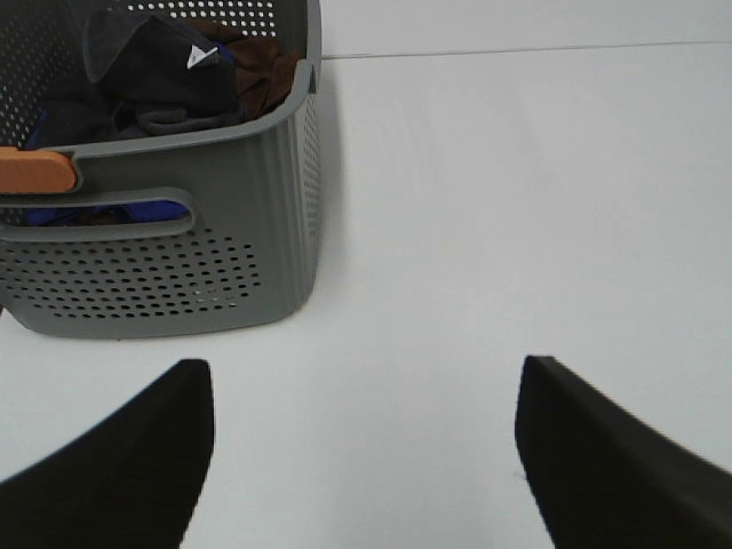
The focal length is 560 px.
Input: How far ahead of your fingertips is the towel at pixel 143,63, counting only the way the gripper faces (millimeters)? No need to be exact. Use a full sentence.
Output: The fingertips would draw level with the towel at pixel 143,63 after a forward move of 350 mm.
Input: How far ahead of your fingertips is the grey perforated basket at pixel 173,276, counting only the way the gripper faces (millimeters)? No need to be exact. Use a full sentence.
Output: The fingertips would draw level with the grey perforated basket at pixel 173,276 after a forward move of 249 mm.
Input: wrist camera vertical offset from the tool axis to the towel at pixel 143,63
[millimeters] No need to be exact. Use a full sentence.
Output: For the arm to point straight at the towel at pixel 143,63, its up/down shift in the gripper's own frame is 51 mm up.
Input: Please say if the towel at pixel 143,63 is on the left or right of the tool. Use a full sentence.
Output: In this image, the towel at pixel 143,63 sits on the gripper's left.
